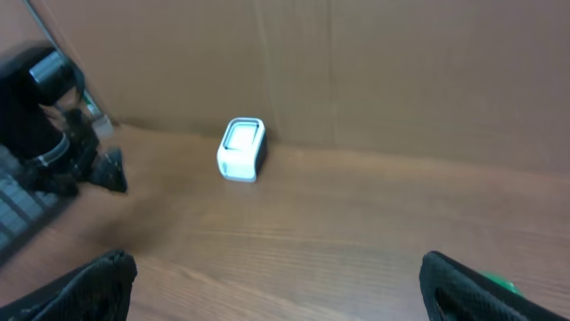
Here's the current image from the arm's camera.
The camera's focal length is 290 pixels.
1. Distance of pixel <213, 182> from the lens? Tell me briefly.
Roughly 0.673 m from the viewpoint.
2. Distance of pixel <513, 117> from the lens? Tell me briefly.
Pixel <513, 117> sits about 0.515 m away.
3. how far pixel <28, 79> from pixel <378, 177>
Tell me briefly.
My estimate is 0.586 m.
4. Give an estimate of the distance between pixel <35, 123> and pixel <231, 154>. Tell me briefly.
Straight line: 0.345 m.
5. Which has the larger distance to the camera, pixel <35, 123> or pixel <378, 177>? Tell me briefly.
Pixel <378, 177> is more distant.
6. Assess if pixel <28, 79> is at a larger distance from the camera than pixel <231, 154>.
Nope
